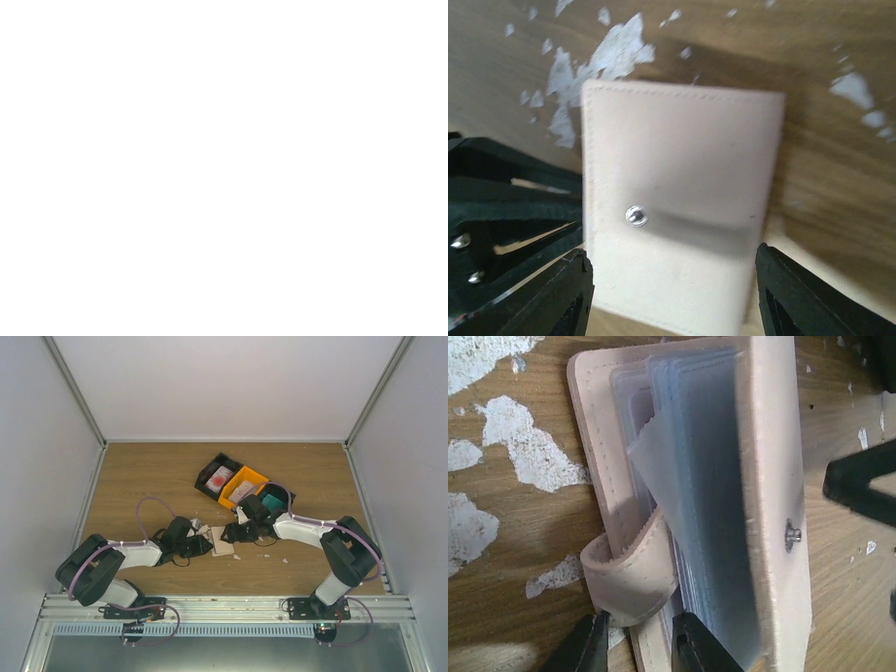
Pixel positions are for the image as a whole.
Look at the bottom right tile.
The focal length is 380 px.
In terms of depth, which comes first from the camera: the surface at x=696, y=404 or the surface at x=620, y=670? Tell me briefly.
Should be the surface at x=696, y=404.
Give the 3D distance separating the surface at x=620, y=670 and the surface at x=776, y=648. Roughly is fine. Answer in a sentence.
It comes to 0.04 meters.
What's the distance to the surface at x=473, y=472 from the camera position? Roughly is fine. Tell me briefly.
Maybe 0.07 meters.
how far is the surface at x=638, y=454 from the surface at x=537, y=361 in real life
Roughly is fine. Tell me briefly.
roughly 0.03 meters
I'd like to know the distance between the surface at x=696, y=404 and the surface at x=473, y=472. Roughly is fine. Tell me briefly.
roughly 0.05 meters
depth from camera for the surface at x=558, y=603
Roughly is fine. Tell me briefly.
Roughly 0.09 meters.
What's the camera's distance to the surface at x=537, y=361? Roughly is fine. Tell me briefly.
Maybe 0.08 meters.
